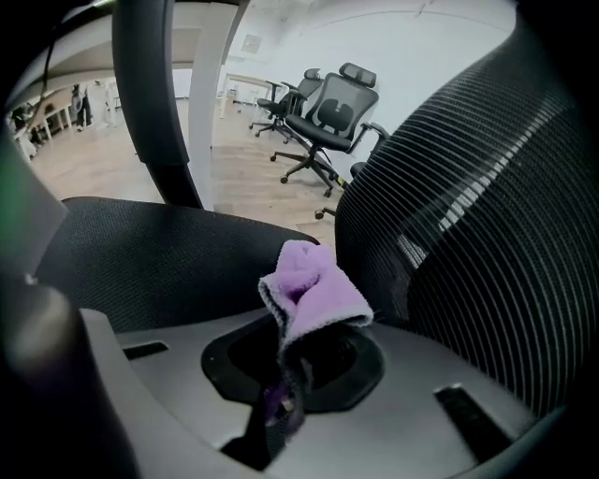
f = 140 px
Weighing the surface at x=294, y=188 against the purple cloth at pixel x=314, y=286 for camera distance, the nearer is the purple cloth at pixel x=314, y=286.
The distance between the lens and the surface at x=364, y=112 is 95.3 cm.
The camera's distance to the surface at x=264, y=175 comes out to 105.3 cm.
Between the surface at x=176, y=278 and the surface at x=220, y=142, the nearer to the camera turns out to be the surface at x=176, y=278.
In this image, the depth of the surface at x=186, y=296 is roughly 8.5 cm.
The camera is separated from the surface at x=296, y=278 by 9.5 cm.
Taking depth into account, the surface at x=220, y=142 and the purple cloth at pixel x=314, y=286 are 169.8 cm apart.
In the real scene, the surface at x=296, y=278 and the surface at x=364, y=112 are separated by 154.0 cm, point to point.
